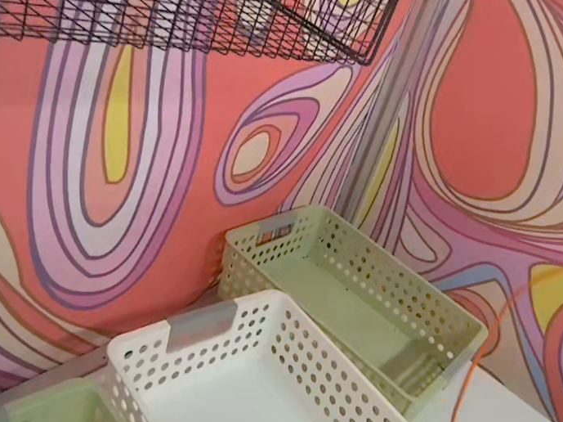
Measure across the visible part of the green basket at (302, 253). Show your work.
Physical size ≈ 33.7 cm
Opposite edges: (238, 228), (454, 370)
Apparent size = √((454 - 238)² + (370 - 228)²) = 258 px
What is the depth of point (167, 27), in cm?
47.8
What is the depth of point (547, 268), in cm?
76.0
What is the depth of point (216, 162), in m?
0.62
